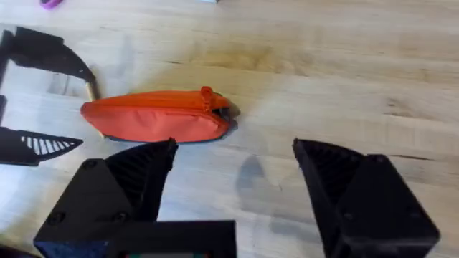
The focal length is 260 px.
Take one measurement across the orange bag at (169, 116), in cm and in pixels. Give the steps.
Real size ≈ 21.8 cm
Endpoints: (91, 124), (228, 111)
Size in pixels = sqrt((228 - 91)^2 + (124 - 111)^2) = 138 px
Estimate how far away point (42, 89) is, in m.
0.525
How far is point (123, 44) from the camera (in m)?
0.506
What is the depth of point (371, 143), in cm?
38.9
